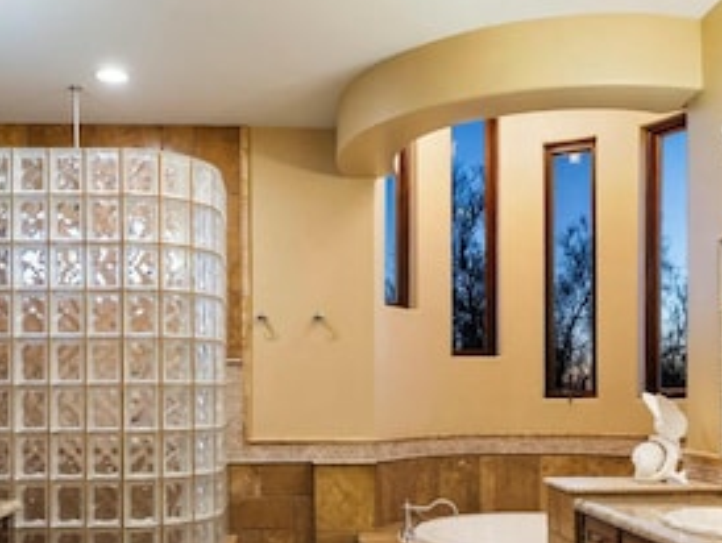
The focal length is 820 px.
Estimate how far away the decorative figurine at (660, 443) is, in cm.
336.3
